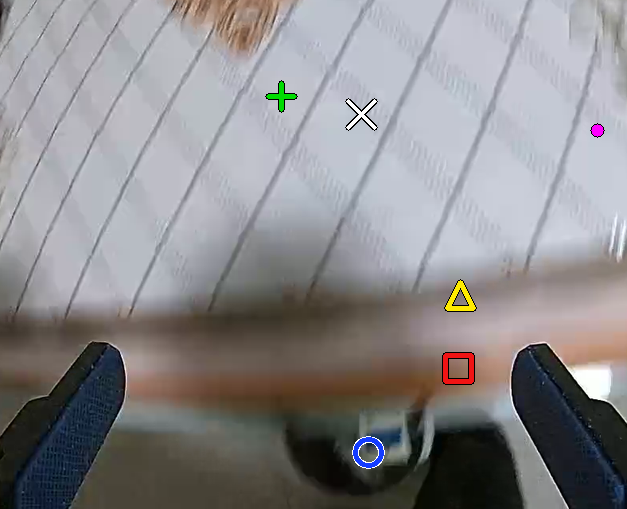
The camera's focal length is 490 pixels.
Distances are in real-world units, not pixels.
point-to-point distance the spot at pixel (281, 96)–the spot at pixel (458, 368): 21.4 cm
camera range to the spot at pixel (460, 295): 27.8 cm
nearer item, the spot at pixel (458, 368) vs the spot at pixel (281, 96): The spot at pixel (458, 368)
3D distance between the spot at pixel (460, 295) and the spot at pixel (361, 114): 13.2 cm
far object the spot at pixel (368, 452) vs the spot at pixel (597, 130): The spot at pixel (368, 452)
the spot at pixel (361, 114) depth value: 31.2 cm
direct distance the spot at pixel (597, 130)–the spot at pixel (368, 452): 61.0 cm
